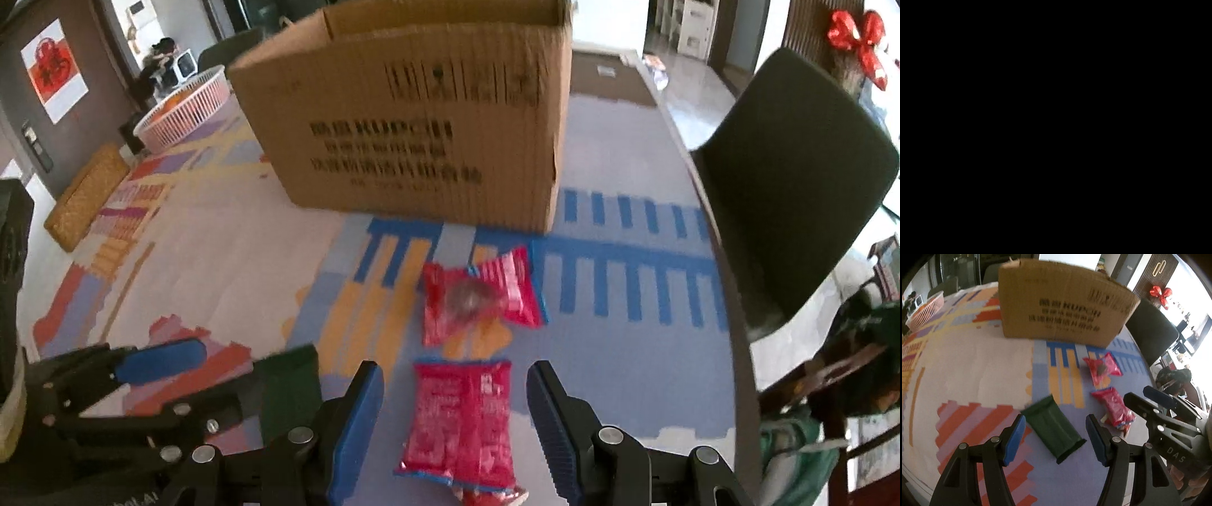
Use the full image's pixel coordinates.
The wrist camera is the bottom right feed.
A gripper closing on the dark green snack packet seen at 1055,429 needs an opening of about 47 mm.
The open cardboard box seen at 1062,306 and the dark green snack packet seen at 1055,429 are 184 mm apart.
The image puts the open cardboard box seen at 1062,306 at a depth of 157 mm.
